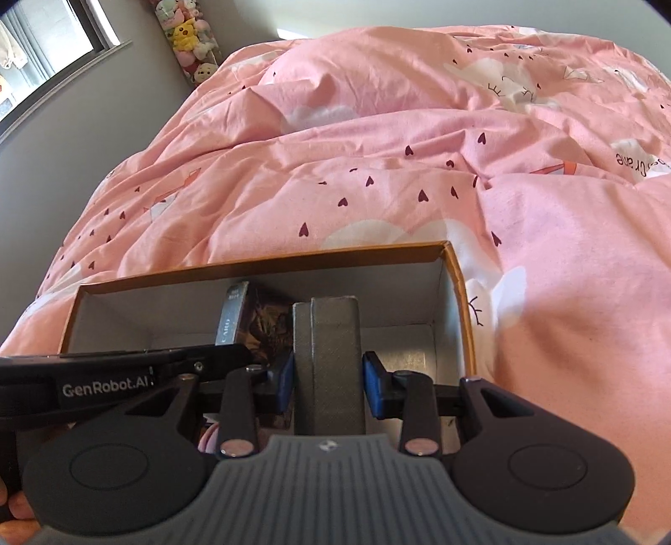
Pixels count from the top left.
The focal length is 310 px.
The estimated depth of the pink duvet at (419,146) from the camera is 32.8 cm.
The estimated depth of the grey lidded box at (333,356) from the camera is 12.2 cm.
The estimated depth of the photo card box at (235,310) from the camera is 17.4 cm.
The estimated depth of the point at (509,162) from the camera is 27.0 cm.
